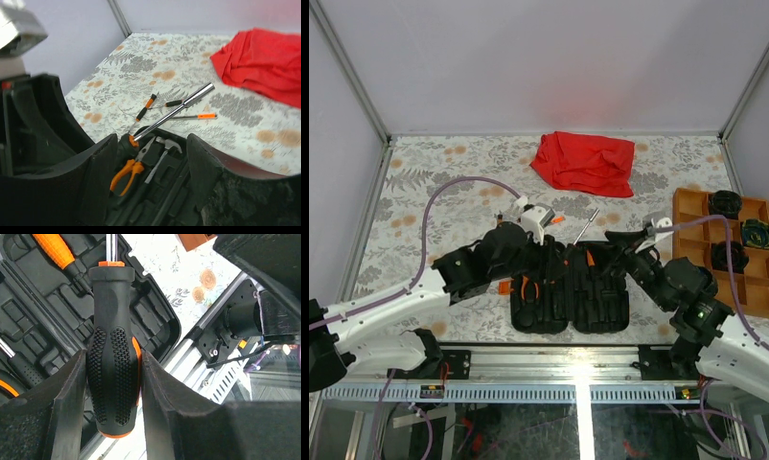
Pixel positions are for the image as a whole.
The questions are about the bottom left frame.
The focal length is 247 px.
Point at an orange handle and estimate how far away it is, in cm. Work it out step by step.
Location: (54, 243)
Edge pixels: (44, 250), (60, 236)
Span in the image = √((60 − 44)² + (250 − 236)²) = 21 px
Actual span ≈ 2.7 cm
Depth = focal length × actual span ÷ span in the image = 247 × 2.7 ÷ 21 = 31.8 cm
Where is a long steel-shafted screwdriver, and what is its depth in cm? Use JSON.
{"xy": [112, 303], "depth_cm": 12.5}
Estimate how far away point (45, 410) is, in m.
0.06
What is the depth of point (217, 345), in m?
0.43
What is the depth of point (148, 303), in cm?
36.1
